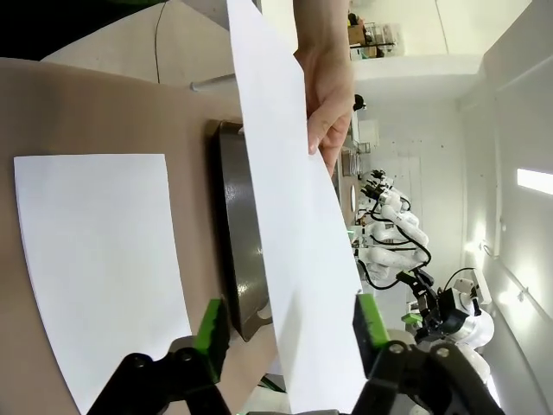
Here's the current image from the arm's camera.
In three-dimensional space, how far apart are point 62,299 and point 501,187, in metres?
3.838 metres.

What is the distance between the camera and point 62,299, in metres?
0.234 metres.

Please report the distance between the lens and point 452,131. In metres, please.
3.996 metres.

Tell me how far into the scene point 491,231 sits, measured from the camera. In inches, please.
128.8 inches.

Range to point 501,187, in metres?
2.883 metres.

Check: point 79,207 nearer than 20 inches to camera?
Yep.

